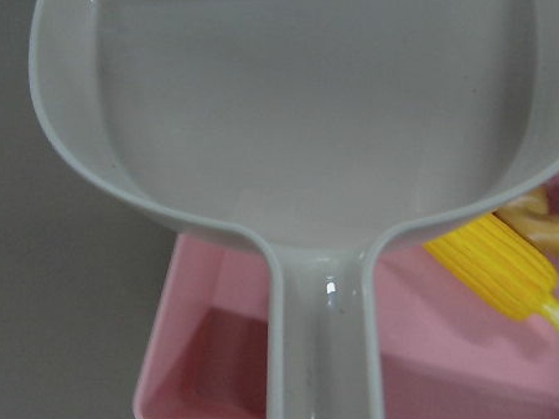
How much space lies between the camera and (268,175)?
23.0cm

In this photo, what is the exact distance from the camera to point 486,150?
22.4 cm

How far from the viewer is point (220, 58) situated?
241mm

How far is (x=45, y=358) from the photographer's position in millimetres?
452

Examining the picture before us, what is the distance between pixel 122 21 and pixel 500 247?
0.294 m

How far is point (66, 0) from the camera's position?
0.227 m

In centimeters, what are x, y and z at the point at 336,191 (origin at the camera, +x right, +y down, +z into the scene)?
(2.3, -0.7, 22.7)

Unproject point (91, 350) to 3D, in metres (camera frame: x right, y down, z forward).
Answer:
(-0.147, 0.110, 0.452)

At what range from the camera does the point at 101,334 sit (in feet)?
1.491

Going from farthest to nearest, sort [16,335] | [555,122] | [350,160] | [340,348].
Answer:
[16,335], [350,160], [555,122], [340,348]

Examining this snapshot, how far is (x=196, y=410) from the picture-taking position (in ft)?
1.352

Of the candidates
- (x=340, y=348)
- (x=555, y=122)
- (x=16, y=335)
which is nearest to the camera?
(x=340, y=348)

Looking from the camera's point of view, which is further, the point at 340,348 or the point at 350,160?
the point at 350,160

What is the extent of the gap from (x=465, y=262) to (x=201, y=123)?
0.820 feet

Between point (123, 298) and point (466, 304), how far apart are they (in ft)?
0.873

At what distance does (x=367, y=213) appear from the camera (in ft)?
0.731

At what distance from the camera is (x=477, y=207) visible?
0.157 m

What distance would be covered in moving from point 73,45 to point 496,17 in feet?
0.558

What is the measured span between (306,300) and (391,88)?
0.118 m

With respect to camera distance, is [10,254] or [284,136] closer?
[284,136]

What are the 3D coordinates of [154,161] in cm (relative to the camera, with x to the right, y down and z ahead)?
(-4.9, -1.9, 22.6)

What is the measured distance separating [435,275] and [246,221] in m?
0.258

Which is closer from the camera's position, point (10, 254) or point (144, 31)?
point (144, 31)
